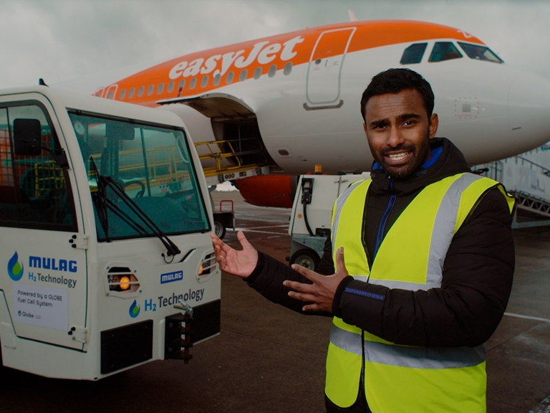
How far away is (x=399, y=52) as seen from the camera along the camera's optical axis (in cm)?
939

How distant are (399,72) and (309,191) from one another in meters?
6.33

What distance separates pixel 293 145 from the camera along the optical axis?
10499 millimetres

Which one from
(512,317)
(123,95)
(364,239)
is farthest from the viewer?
(123,95)

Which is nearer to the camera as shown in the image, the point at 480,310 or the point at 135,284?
the point at 480,310

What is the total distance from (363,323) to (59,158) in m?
2.59

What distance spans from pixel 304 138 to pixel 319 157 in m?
0.58

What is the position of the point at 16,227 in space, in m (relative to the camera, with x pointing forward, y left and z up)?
(3.45, 1.86, -0.15)

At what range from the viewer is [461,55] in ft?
29.6

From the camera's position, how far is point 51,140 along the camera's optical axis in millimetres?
3352

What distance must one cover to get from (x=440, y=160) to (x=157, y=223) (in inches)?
98.7

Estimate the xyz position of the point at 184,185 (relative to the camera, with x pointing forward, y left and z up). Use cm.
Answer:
(413, 76, 18)

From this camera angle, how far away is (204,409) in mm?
3603

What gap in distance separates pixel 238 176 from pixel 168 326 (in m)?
7.51

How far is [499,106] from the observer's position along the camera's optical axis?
8.55 meters

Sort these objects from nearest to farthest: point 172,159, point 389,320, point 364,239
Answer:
point 389,320
point 364,239
point 172,159

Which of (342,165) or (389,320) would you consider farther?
(342,165)

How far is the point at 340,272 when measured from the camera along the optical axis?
5.13 feet

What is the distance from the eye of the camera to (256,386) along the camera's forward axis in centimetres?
401

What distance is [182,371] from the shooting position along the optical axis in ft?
14.2

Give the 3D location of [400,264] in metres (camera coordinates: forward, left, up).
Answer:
(1.60, -0.40, -0.18)

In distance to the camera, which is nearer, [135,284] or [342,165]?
[135,284]

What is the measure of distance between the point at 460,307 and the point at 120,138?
9.78 ft
